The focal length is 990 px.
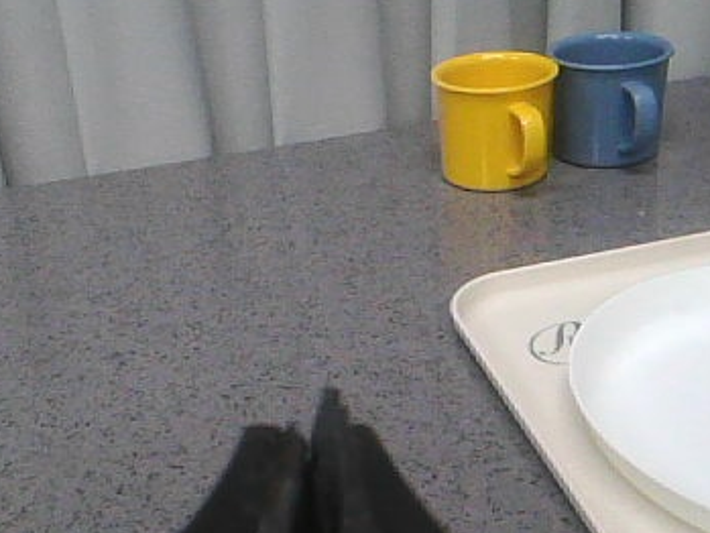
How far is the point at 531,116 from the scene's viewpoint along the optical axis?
1.938ft

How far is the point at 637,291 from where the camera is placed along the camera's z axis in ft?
1.550

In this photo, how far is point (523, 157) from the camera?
0.605m

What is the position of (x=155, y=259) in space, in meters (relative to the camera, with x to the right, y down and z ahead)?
(-0.117, -0.004, 0.580)

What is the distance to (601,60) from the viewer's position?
66.6 centimetres

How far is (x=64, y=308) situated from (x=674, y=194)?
14.27 inches

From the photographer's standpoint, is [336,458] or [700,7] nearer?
[336,458]

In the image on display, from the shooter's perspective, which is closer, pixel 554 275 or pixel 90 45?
pixel 554 275

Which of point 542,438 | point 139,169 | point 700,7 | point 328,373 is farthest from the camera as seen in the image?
point 700,7

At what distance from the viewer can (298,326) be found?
0.501 meters

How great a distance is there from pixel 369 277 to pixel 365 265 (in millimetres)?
17

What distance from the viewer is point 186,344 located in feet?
1.613

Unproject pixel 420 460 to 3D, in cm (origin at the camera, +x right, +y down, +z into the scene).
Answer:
(2.6, 7.8, 40.1)

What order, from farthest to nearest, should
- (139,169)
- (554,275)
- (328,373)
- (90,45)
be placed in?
(139,169) > (90,45) > (554,275) > (328,373)

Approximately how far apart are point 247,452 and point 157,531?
280mm

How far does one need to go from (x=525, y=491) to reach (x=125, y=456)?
0.165 meters

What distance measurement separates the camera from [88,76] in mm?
673

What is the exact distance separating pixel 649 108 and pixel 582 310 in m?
0.182

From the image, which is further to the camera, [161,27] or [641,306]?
[161,27]

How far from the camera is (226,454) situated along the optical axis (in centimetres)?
41.3

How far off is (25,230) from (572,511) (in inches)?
16.05

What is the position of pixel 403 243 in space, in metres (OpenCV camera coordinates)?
(0.028, -0.013, 0.576)

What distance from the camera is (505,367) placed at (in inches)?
17.76
